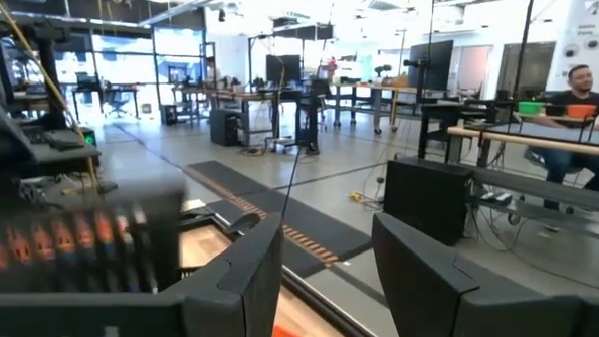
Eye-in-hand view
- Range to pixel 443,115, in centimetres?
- approximately 301 centimetres
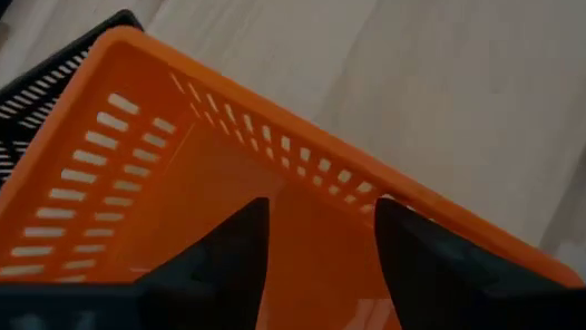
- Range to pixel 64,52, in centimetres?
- approximately 27 centimetres
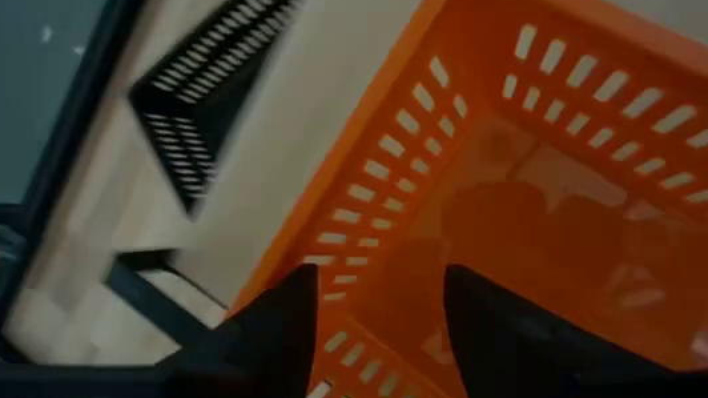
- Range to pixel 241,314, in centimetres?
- approximately 8 centimetres
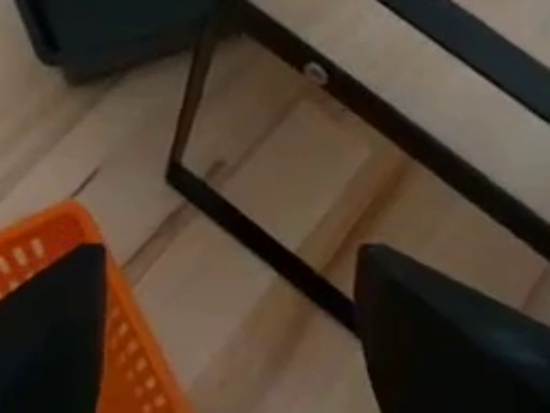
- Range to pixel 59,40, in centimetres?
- approximately 33 centimetres
